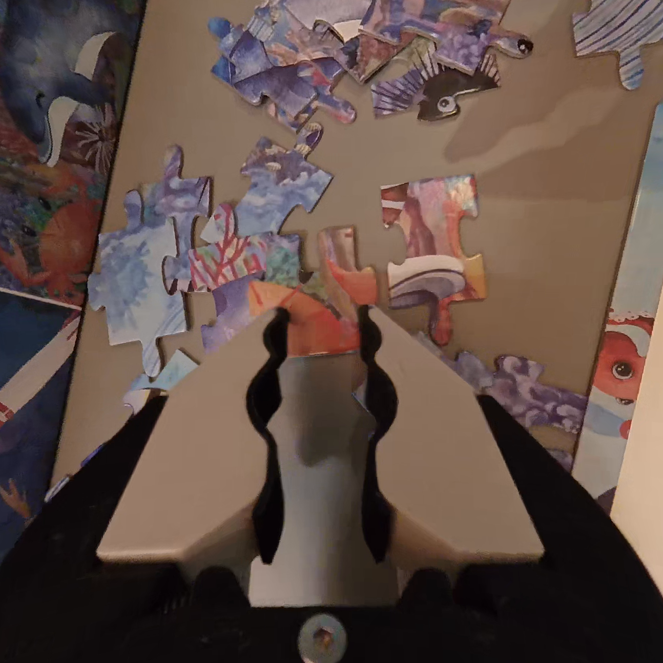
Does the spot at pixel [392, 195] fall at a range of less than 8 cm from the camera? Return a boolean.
False
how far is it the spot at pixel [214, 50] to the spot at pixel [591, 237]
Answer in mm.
165
